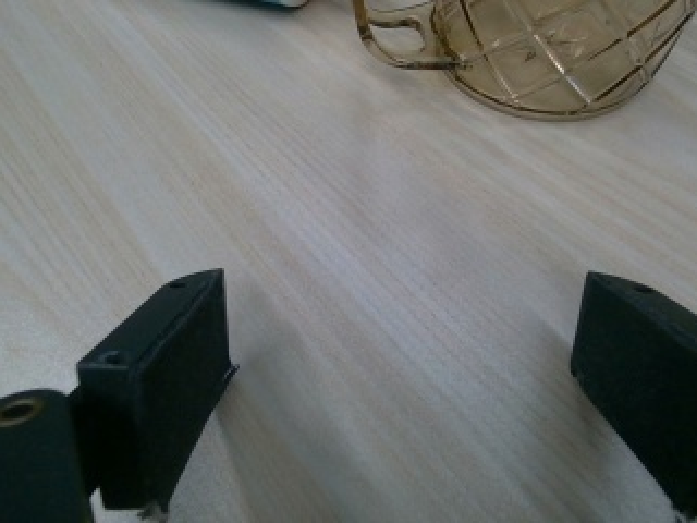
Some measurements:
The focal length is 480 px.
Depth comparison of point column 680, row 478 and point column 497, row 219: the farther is point column 497, row 219.
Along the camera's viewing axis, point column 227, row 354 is 0.11 meters out.
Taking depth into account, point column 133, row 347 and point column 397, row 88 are 0.12 meters apart.
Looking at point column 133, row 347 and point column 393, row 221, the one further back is point column 393, row 221.
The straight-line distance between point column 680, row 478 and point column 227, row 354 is 0.08 meters.
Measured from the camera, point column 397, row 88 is 0.15 meters away.
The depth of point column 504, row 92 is 0.14 meters.
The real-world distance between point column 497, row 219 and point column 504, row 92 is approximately 0.04 meters.
